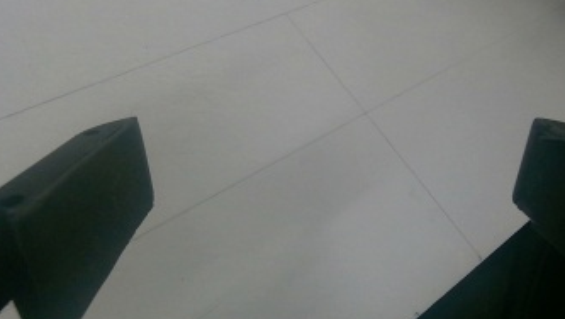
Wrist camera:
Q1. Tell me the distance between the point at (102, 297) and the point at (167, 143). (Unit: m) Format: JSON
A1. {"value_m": 0.082}

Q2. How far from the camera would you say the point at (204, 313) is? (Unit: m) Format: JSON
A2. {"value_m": 0.170}

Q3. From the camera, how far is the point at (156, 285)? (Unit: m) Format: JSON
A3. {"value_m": 0.174}

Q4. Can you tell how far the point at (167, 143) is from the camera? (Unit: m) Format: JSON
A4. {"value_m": 0.206}

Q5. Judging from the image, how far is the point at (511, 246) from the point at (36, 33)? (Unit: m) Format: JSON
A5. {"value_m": 0.304}

